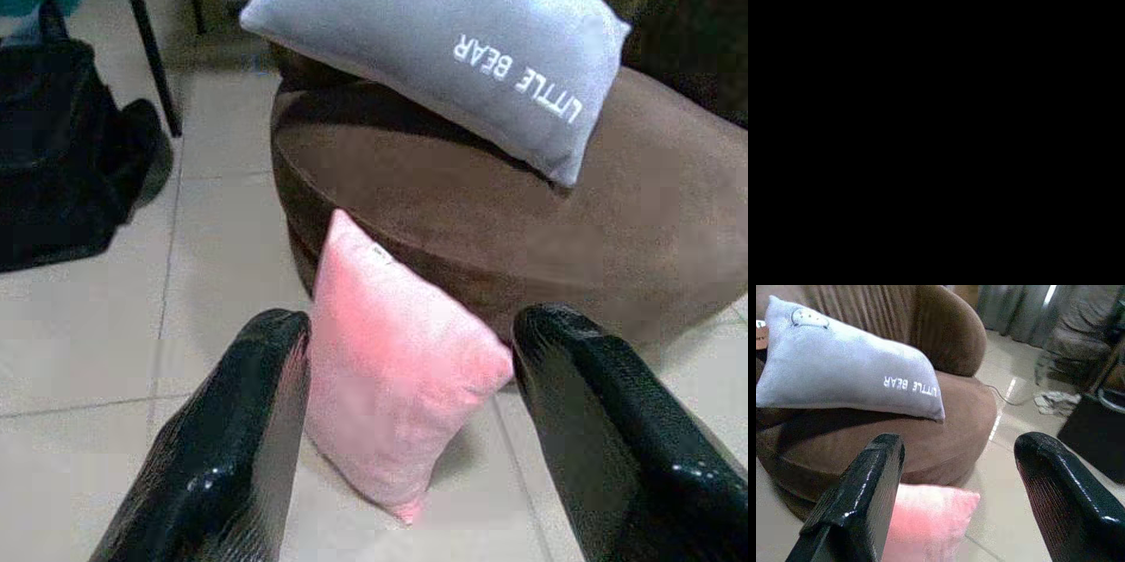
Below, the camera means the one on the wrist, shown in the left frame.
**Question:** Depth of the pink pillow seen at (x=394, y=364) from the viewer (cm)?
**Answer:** Around 51.9 centimetres.

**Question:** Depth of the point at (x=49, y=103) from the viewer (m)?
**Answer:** Around 0.872 metres.

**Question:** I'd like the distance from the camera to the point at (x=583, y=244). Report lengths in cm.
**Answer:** Around 55.8 centimetres.

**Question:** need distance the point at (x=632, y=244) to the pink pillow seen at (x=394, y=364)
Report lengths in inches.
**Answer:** Around 12.2 inches.

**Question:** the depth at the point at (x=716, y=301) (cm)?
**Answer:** Around 62.5 centimetres.

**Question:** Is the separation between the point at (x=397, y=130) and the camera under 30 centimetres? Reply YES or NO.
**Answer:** NO.

